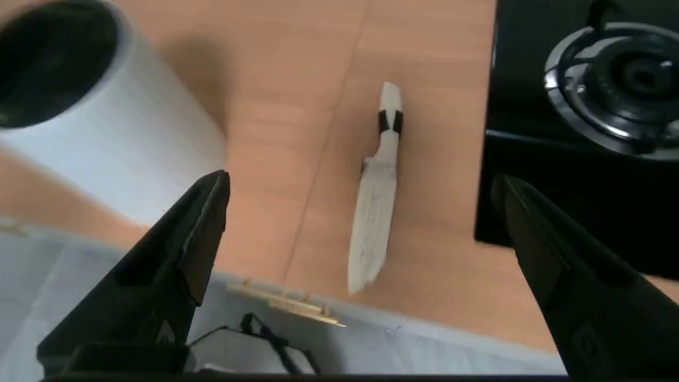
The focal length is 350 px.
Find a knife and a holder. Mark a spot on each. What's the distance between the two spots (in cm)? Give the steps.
Knife: pixel (378, 202), depth ≈ 40.1 cm
Holder: pixel (96, 117), depth ≈ 27.5 cm
Difference across the image ≈ 25.0 cm
Depth difference = 40.1 − 27.5 = 12.6 cm
Distance = √(difference across the image² + depth difference²) = √(25.0² + 12.6²) = 28.0 cm
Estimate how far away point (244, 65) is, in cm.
52.6
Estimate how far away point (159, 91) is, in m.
0.328
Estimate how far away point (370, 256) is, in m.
0.380
